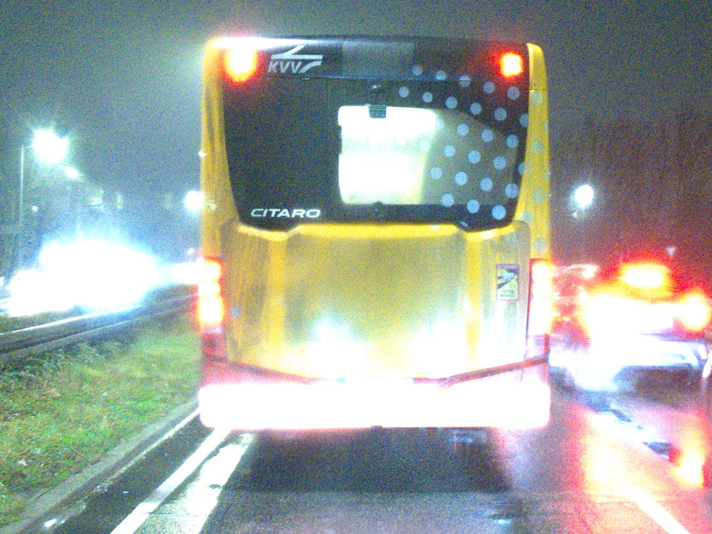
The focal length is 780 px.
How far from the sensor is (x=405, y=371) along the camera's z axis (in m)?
5.37

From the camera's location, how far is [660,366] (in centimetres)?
980

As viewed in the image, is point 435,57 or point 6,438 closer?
point 435,57

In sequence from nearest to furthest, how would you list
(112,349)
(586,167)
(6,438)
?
1. (586,167)
2. (6,438)
3. (112,349)

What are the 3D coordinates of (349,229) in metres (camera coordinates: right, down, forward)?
(-0.04, -0.24, 5.35)

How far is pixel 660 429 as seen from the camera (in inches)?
290

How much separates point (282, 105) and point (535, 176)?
5.92 ft

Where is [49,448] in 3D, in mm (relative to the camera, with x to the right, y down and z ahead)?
(-2320, 1313, 6052)

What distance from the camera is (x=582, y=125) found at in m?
5.41

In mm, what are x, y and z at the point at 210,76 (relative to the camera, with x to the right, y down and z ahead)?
(-992, -1240, 5398)

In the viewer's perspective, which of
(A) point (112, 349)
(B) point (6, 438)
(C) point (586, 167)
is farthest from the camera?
(A) point (112, 349)

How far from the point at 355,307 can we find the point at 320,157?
1.01 m

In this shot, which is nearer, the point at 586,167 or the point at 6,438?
the point at 586,167

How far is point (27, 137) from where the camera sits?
184ft

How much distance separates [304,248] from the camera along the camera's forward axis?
17.6ft

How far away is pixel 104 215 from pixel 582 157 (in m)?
68.5

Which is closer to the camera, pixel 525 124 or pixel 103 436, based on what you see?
pixel 525 124

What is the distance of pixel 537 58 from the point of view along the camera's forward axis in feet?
17.5

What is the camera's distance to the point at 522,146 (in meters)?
5.36

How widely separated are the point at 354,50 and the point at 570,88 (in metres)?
1.52

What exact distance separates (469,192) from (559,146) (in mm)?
735

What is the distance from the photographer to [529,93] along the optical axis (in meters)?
5.39

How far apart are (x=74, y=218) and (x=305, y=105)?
7098 centimetres
